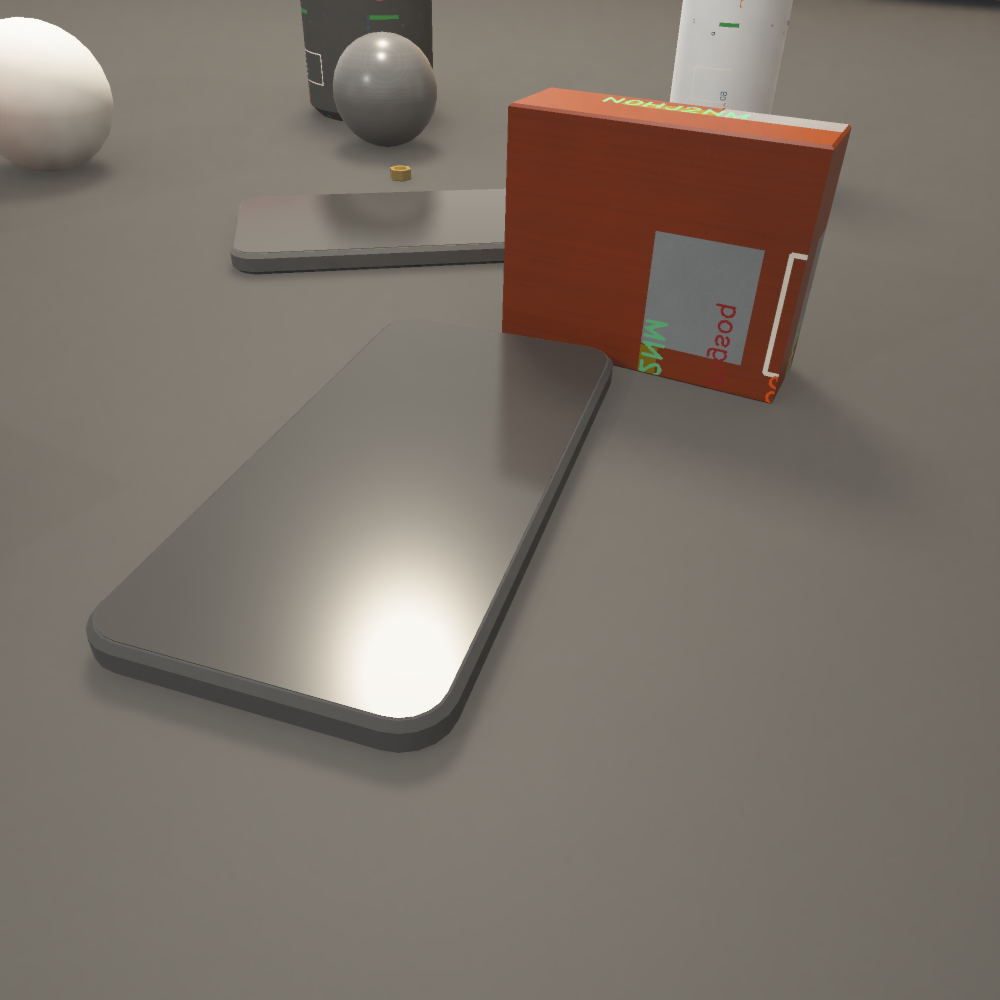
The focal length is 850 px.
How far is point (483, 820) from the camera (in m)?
0.137
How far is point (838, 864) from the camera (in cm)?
13.2
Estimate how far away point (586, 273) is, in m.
0.255
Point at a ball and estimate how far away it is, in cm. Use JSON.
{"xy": [50, 97], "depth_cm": 38.5}
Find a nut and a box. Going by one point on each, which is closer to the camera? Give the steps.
Nut: pixel (400, 173), depth ≈ 42.4 cm
Box: pixel (666, 233), depth ≈ 23.8 cm
Depths: 23.8 < 42.4
Closer to the camera: box
